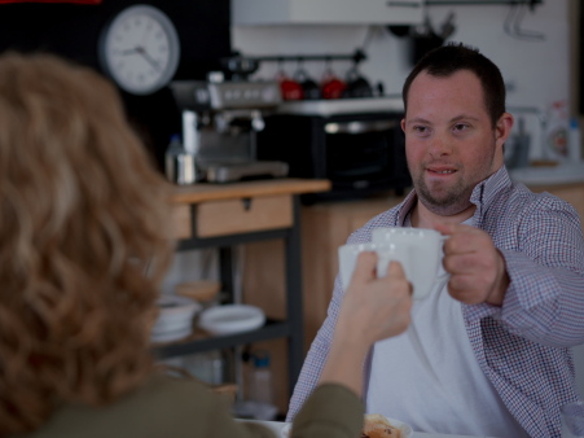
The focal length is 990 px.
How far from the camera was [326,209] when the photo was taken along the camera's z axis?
3.80m

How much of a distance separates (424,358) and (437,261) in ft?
2.05

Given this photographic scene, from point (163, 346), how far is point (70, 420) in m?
2.46

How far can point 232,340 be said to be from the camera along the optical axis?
354 centimetres

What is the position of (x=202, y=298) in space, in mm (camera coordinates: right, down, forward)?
(-346, 309, 3808)

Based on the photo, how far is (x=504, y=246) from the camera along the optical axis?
69.5 inches

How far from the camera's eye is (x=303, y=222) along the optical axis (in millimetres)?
3912

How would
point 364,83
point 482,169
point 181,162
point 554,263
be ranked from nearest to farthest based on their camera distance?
1. point 554,263
2. point 482,169
3. point 181,162
4. point 364,83

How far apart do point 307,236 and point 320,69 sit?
3.00 ft

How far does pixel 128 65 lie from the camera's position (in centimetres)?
381

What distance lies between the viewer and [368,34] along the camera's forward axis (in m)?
4.58

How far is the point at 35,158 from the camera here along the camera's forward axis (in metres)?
0.87

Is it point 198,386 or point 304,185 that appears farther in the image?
point 304,185

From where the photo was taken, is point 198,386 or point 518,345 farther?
point 518,345

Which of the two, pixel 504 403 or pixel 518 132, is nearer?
pixel 504 403

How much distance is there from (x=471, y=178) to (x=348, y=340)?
873 mm

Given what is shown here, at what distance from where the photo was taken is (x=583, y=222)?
4.41m

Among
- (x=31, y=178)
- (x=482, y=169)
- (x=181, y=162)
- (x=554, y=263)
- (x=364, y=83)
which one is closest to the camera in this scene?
(x=31, y=178)

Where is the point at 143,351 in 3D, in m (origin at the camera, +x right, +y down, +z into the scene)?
(-0.14, 0.13, 0.95)

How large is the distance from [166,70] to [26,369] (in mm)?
3133

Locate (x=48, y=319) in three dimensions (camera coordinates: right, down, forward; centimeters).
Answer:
(-21, 9, 86)

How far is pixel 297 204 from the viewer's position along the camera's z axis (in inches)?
144

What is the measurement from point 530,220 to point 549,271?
213 mm
